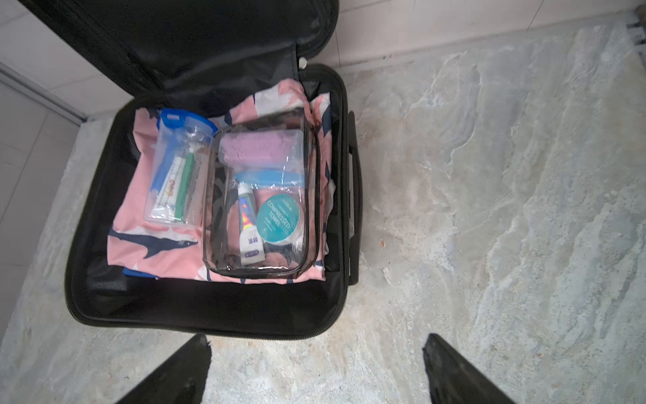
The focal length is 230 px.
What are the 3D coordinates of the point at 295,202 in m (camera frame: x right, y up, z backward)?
(-0.020, 0.016, -0.283)

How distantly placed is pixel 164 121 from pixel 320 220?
0.248 m

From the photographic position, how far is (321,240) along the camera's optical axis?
269 mm

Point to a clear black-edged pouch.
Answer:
[261, 202]

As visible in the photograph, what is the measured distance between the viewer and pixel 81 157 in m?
0.584

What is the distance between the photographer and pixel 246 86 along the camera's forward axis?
1.116ft

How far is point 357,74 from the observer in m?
0.418

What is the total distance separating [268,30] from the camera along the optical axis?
0.996ft

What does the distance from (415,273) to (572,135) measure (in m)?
0.269

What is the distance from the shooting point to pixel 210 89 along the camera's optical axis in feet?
1.150

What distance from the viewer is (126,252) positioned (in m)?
0.316

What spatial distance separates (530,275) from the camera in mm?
274

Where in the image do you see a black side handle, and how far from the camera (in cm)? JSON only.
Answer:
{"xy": [357, 196], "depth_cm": 28.0}

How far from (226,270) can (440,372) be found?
23.7 centimetres

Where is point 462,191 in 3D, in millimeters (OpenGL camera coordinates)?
(213, 33, -318)

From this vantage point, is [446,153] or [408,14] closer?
[446,153]

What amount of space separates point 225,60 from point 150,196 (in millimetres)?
217

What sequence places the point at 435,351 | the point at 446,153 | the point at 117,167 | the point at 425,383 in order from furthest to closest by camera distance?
the point at 117,167 > the point at 446,153 > the point at 425,383 > the point at 435,351

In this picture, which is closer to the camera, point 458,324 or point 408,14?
point 458,324

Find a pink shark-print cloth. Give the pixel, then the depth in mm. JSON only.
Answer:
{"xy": [153, 240], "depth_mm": 321}

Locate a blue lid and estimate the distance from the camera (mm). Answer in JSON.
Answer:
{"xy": [173, 122], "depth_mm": 309}
